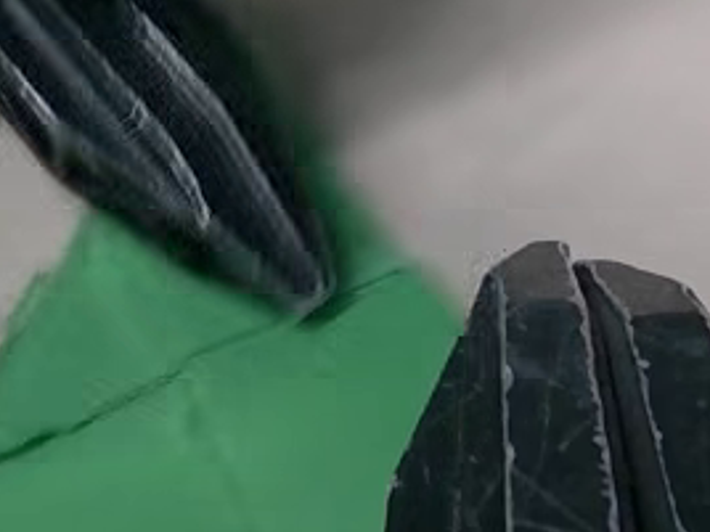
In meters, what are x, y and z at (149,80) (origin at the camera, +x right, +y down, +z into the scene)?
(-0.028, -0.026, 0.145)

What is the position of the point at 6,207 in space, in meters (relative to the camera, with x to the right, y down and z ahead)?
(-0.051, -0.009, 0.161)

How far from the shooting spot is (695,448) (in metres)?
0.066

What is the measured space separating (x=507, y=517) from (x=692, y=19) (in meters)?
0.137

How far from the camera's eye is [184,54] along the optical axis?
5.83 inches

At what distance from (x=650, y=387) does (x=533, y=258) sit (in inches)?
0.74

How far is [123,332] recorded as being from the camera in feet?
0.482

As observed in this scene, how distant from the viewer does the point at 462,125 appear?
163 mm

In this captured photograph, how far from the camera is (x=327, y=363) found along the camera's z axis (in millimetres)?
142

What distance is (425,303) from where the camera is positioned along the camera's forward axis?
0.475 feet

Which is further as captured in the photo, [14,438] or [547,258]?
[14,438]

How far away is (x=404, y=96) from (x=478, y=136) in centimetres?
1.5

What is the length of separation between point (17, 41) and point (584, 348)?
0.099 meters

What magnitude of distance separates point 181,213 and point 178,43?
26mm

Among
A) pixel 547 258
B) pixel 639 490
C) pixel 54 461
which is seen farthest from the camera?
pixel 54 461

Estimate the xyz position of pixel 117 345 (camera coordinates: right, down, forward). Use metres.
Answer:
(-0.031, 0.010, 0.146)

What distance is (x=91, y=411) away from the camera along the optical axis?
14.0 centimetres

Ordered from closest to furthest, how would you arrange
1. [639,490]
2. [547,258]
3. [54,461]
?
[639,490] < [547,258] < [54,461]

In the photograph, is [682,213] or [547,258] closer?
[547,258]

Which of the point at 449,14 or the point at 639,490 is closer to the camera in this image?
the point at 639,490

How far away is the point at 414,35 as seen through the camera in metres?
0.176

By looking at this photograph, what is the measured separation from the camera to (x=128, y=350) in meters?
0.145
